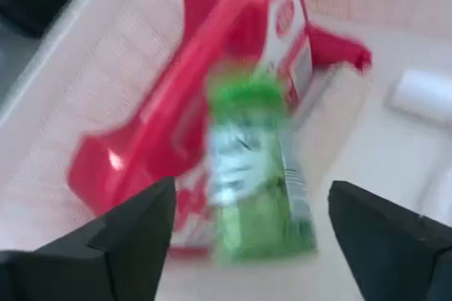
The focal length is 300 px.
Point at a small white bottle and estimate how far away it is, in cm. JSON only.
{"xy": [436, 99], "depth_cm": 29.5}
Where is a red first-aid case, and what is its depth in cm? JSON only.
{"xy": [195, 108], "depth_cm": 21.9}
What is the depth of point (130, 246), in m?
0.068
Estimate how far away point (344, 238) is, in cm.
9.3
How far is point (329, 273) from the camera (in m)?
0.296
